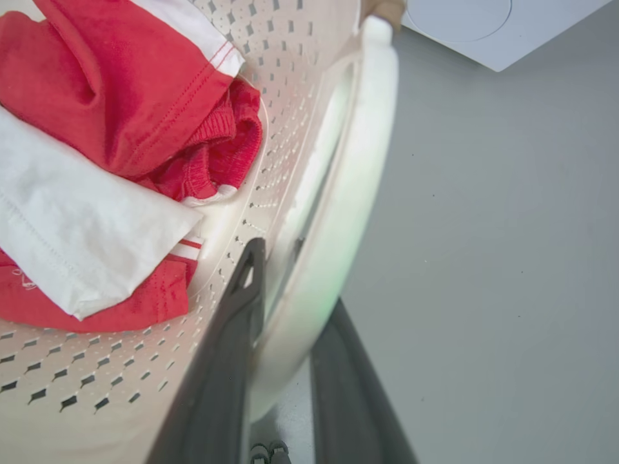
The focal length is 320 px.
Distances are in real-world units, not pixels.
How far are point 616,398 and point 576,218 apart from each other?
0.26 metres

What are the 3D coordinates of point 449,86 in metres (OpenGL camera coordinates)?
(0.193, 0.203, -0.460)

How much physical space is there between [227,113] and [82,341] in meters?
0.16

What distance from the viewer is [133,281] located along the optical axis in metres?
0.17

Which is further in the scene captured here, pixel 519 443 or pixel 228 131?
pixel 519 443

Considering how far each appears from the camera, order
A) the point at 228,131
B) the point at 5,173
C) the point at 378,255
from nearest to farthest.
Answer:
1. the point at 5,173
2. the point at 228,131
3. the point at 378,255

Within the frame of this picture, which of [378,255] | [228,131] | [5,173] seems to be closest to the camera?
[5,173]

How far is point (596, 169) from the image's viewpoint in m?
0.49

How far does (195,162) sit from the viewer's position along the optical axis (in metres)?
0.20

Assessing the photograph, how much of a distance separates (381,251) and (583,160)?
336 millimetres

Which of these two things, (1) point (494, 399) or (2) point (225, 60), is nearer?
(2) point (225, 60)

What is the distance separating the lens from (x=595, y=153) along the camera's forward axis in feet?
1.63

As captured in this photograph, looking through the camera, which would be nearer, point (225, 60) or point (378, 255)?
point (225, 60)

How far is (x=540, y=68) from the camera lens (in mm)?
486

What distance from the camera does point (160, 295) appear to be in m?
0.18

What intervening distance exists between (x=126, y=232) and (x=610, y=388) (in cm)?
65.3

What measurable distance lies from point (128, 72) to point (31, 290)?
0.444 ft

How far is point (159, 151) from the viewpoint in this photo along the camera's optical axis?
7.14 inches

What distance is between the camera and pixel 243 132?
0.22 m

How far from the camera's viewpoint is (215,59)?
18.5 cm

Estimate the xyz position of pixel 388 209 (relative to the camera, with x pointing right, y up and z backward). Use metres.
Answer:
(0.103, 0.030, -0.436)

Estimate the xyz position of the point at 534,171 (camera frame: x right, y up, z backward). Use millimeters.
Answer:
(317, 86, -477)

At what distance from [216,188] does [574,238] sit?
51.7cm
